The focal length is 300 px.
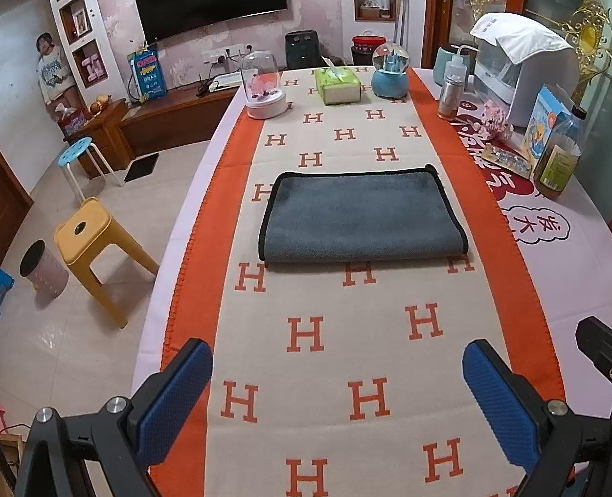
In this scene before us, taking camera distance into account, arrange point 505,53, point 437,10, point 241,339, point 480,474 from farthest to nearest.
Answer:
1. point 437,10
2. point 505,53
3. point 241,339
4. point 480,474

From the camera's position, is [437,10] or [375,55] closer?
[375,55]

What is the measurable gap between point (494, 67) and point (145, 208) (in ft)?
6.316

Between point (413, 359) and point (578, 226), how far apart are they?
0.444 metres

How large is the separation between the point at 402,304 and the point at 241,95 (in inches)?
30.68

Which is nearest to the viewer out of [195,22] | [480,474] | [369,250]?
[480,474]

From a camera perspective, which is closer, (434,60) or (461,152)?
(461,152)

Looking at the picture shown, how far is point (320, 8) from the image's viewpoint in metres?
1.604

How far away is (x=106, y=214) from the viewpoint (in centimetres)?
105.8

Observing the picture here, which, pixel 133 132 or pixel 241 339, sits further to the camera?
pixel 133 132

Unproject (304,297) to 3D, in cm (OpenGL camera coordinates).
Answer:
(-0.3, -6.4, -39.1)

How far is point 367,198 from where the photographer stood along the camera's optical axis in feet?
1.555

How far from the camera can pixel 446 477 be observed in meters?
0.228

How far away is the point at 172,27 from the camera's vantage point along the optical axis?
1.606 m

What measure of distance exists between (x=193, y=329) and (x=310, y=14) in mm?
2165

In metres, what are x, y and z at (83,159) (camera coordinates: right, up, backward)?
(-1.905, 0.757, -1.955)

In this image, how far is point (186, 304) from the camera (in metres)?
0.405

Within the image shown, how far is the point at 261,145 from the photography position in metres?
0.626

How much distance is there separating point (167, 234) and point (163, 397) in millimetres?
1670

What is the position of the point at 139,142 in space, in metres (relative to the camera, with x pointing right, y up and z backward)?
(-1.362, 0.851, -2.061)

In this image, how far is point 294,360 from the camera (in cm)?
34.1

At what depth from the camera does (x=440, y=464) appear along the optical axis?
9.46 inches

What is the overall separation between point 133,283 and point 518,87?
174.8 centimetres
